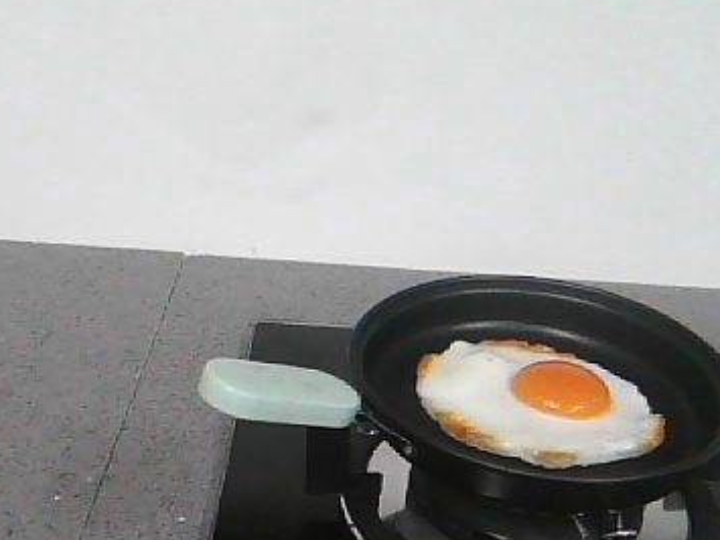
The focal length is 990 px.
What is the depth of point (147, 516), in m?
0.476
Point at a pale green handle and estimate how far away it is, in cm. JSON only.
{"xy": [246, 388], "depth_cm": 34.9}
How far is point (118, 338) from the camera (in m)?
0.613
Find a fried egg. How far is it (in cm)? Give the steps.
Position in the image: (538, 405)
Opposite edges: (419, 370), (662, 440)
Span in pixels = √((662 − 419)² + (440 − 370)²) = 253 px
Physical span ≈ 10.8 cm
Depth = focal length × physical span / span in pixels = 990 × 10.8 / 253 = 42.3 cm
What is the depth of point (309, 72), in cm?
64.0
